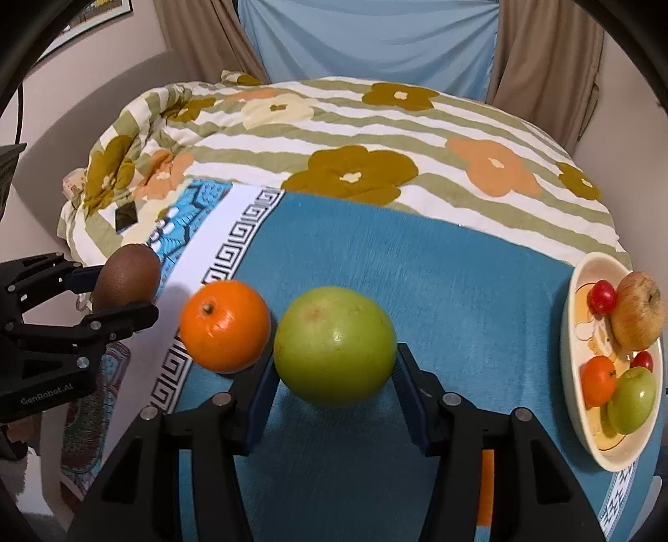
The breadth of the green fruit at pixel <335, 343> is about 4.7 cm.
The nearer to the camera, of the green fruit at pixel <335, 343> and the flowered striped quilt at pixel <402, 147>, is the green fruit.
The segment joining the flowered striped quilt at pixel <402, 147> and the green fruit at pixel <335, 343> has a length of 61.2 cm.
